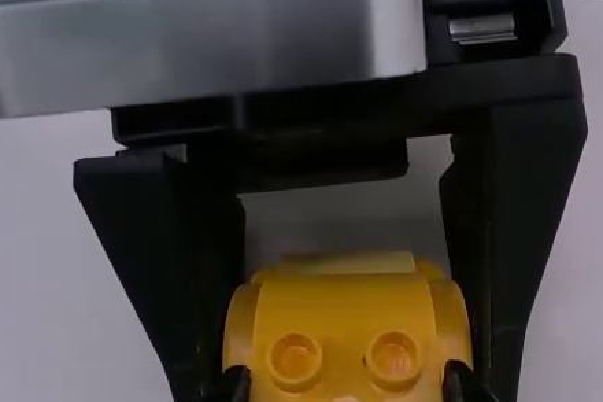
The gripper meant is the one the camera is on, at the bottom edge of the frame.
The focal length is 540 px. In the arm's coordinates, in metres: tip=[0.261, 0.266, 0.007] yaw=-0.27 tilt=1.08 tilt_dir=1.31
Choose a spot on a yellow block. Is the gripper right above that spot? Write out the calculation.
Yellow block: at (346, 336)
Spot straight below the gripper: (351, 395)
Offset right in the image ~ 0.000 m
Offset up in the image ~ 0.008 m
Image right, in the arm's axes = (cos(yaw), sin(yaw)) = (cos(-0.27), sin(-0.27)) = (0.964, -0.267)
Image up, in the arm's axes = (-sin(yaw), cos(yaw)) = (0.267, 0.964)
Move = offset right * image right + offset up * image up = 0.000 * (0.964, -0.267) + 0.008 * (0.267, 0.964) = (0.002, 0.008) m
New position = tip + move = (0.261, 0.266) + (0.002, 0.008) = (0.263, 0.274) m
Length of the move = sqrt(0.002**2 + 0.008**2) = 0.008 m
Lined up (within 0.02 m)? 0.008 < 0.02, so yes
